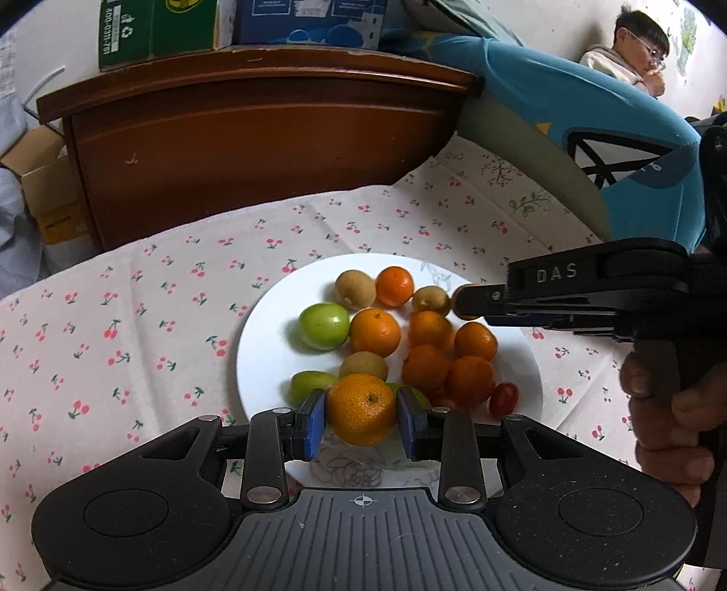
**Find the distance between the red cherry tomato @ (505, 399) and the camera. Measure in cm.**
about 19.0 cm

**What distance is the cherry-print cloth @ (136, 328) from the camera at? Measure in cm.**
about 20.6 cm

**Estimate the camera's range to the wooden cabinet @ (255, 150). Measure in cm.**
about 31.2 cm

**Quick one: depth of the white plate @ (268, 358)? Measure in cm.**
about 20.0 cm

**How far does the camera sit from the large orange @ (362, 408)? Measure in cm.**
about 13.6 cm

